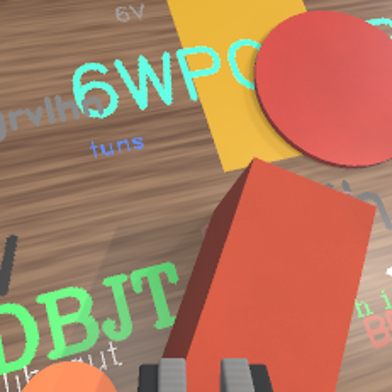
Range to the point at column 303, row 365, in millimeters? In this image, the depth of the point at column 303, row 365 is roughly 168 mm.
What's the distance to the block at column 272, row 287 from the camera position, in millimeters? Measured from the camera, the block at column 272, row 287 is 175 mm away.
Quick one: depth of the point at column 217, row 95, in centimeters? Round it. The point at column 217, row 95 is at a depth of 27 cm.
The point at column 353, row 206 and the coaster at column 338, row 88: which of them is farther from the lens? Of the point at column 353, row 206 and the coaster at column 338, row 88, the more distant from the viewpoint is the coaster at column 338, row 88.
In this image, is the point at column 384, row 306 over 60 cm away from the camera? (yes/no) No
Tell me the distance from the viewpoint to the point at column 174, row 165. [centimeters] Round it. In this image, the depth of the point at column 174, row 165 is roughly 26 cm.
